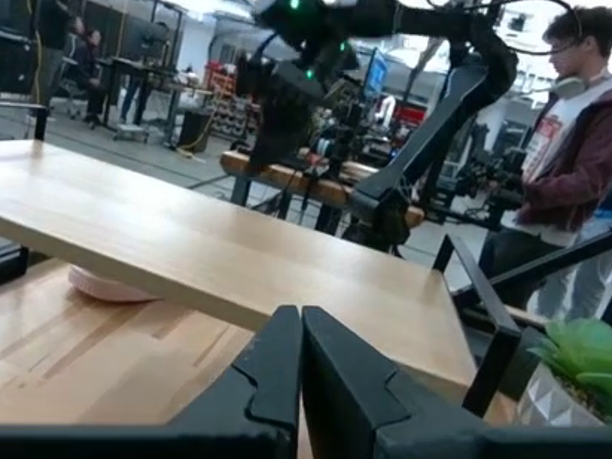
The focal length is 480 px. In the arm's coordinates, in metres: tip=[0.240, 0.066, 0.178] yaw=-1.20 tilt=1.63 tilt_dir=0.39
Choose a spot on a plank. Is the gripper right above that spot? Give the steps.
Plank: pixel (189, 248)
Going straight down, the gripper lands: below the picture
Error right in the picture ≈ -0.046 m
Error up in the picture ≈ 0.191 m
Picture right, in the arm's axes = (cos(yaw), sin(yaw)) = (cos(-1.20), sin(-1.20)) = (0.362, -0.932)
Picture up, in the arm's axes = (-sin(yaw), cos(yaw)) = (0.932, 0.362)
Move = error right · picture right + error up · picture up = -0.046 · (0.362, -0.932) + 0.191 · (0.932, 0.362) = (0.161, 0.112) m
Target = tip + move = (0.240, 0.066) + (0.161, 0.112) = (0.401, 0.178) m
Distance to move = √(0.161² + 0.112²) = 0.196 m
Lined up (within 0.02 m)? 0.196 ≥ 0.02, so no
